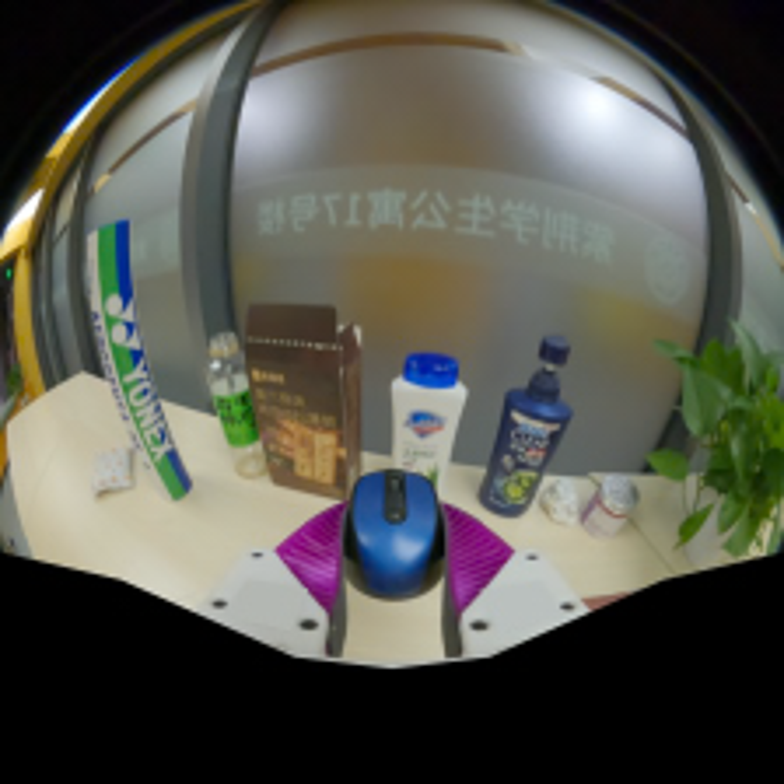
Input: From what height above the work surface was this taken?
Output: About 32.5 cm.
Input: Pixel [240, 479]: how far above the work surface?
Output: About 0.0 cm.
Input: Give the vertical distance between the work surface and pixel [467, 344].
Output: About 16.2 cm.
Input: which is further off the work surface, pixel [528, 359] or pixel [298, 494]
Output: Pixel [528, 359].
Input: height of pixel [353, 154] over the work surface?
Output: About 46.3 cm.
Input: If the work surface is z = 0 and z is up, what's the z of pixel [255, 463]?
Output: About 2.8 cm.
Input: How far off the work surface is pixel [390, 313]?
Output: About 19.9 cm.
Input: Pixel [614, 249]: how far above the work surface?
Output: About 36.4 cm.
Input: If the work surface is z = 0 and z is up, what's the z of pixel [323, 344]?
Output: About 22.2 cm.
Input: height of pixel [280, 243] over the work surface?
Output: About 31.7 cm.
